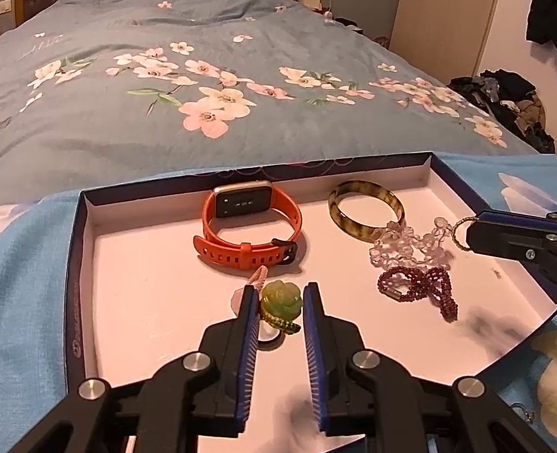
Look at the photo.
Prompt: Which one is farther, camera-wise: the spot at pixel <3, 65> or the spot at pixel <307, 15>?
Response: the spot at pixel <307, 15>

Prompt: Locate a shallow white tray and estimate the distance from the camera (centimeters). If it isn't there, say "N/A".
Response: <139, 270>, 20.1 centimeters

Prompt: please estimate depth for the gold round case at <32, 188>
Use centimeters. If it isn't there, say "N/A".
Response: N/A

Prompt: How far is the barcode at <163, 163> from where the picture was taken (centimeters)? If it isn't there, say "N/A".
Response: N/A

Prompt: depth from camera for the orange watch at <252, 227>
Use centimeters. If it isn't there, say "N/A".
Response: around 24.1 centimeters

